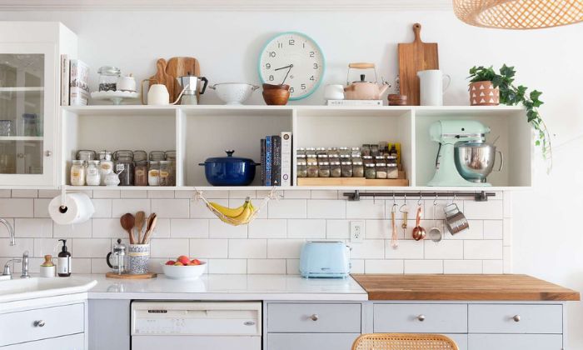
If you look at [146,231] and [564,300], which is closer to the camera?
[564,300]

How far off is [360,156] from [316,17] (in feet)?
2.73

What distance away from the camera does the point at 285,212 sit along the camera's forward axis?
324 centimetres

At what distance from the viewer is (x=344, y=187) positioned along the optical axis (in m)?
3.00

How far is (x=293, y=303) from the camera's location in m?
2.68

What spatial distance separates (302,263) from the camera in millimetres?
3088

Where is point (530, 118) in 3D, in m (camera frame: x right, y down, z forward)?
(1.20, -0.28, 2.95)

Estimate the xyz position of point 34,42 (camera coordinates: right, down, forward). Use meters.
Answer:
(-1.30, -0.67, 2.98)

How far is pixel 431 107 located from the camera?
2982 mm

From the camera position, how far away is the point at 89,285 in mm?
2699

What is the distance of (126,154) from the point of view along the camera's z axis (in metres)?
3.18

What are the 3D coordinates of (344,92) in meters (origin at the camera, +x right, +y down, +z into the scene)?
(0.28, -0.43, 3.11)

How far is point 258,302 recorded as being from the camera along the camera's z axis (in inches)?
106

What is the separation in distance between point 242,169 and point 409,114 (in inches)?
35.3

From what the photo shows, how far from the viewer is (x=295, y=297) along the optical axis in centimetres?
266

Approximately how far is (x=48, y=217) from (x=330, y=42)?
183 centimetres

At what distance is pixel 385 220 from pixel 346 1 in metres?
1.23

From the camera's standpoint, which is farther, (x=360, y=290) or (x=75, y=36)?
(x=75, y=36)

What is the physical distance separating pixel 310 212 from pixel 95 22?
159 centimetres

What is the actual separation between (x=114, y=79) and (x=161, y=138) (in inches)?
15.7
